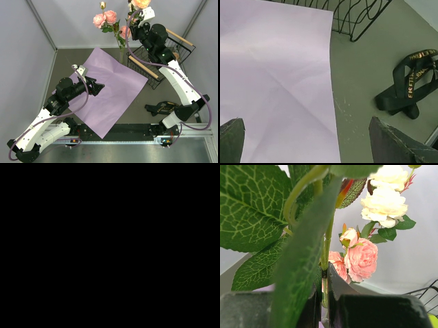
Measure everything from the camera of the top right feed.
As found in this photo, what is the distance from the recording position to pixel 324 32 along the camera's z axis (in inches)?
21.61

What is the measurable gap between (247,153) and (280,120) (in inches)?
3.13

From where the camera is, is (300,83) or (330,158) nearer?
(330,158)

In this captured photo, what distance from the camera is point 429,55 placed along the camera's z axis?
659 millimetres

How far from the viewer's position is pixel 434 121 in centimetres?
59.7

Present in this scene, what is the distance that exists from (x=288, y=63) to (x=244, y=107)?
12.7 centimetres

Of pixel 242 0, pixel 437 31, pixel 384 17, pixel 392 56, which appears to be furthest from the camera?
pixel 437 31

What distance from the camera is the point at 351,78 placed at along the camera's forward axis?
56.8 centimetres

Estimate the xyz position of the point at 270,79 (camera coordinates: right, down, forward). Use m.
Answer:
(-0.109, -0.004, 0.491)

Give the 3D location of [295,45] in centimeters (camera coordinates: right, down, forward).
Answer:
(-6.7, -7.1, 53.0)

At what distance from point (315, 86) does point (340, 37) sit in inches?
6.07

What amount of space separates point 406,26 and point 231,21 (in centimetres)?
45.8

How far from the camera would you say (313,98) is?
0.507 m

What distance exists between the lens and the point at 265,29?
0.498 m

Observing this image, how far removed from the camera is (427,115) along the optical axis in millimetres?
596

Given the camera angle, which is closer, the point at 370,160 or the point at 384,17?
the point at 370,160

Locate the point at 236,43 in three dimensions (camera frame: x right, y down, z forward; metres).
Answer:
(-0.171, -0.070, 0.483)

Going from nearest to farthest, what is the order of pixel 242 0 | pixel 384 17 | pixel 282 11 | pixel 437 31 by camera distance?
pixel 242 0, pixel 282 11, pixel 384 17, pixel 437 31

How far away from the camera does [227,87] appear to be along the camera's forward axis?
450mm

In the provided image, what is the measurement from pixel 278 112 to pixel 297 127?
0.042 metres

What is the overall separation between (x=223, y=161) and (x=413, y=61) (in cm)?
59.3

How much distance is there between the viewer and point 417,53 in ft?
2.159

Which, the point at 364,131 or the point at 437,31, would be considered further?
the point at 437,31
